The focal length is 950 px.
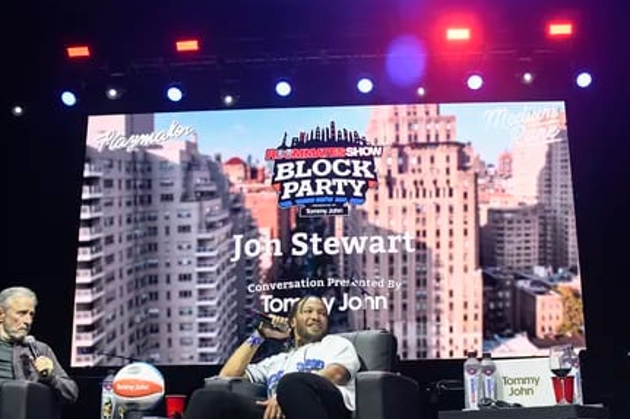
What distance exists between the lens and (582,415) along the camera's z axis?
309cm

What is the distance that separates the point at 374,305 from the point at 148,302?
1536 mm

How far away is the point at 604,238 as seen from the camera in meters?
6.36

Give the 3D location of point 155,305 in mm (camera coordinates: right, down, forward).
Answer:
(-1064, 649, 6431)

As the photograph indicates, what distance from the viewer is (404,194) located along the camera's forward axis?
629 centimetres

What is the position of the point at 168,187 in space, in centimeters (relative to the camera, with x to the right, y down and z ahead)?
(-98, -14, 649)

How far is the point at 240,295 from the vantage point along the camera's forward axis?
6251mm

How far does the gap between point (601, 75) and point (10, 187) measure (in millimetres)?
4129

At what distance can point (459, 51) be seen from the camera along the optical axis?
6.19 meters

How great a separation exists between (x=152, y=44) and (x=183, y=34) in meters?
0.27

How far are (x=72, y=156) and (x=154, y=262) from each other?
961 mm

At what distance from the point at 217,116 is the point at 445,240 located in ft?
5.74

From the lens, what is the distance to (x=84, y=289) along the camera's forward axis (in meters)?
6.42

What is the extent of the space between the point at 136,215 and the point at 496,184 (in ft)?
7.93

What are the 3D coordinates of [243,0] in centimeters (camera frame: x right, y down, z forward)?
(-50, -147, 682)

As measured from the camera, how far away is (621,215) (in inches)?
251

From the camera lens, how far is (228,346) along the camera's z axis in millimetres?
6227

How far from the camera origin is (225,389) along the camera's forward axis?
3472 millimetres
